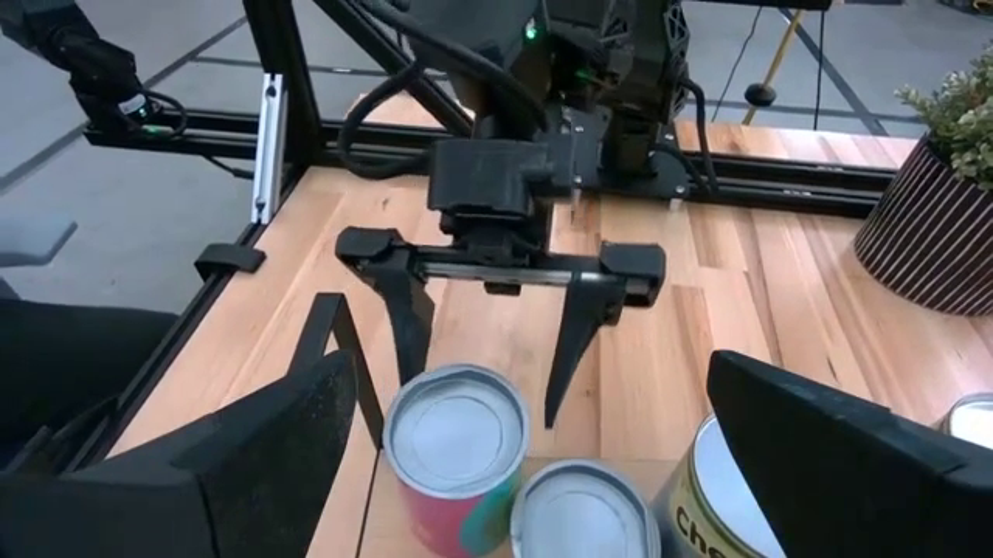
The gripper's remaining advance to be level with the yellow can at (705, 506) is 5.0 cm.
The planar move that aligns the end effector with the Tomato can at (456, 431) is 2.7 cm to the left and 8.5 cm down.
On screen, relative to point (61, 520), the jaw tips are higher.
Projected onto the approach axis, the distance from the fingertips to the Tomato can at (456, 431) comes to 9.0 cm.
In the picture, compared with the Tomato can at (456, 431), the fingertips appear higher.
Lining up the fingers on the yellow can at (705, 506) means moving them 6.8 cm to the right and 8.8 cm down.
